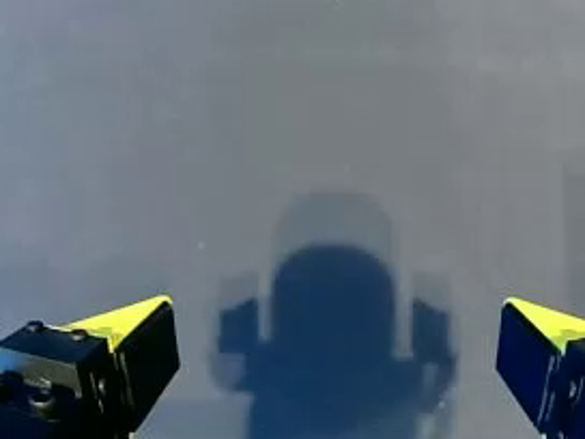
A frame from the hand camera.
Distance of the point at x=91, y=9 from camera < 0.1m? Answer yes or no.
No.
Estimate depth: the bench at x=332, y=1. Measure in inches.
About 10.1in.
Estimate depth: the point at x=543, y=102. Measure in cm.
About 24.0cm.
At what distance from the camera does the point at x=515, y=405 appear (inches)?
About 9.3in.
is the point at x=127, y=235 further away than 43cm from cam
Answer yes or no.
No.
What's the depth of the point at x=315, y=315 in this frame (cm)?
About 25.0cm.
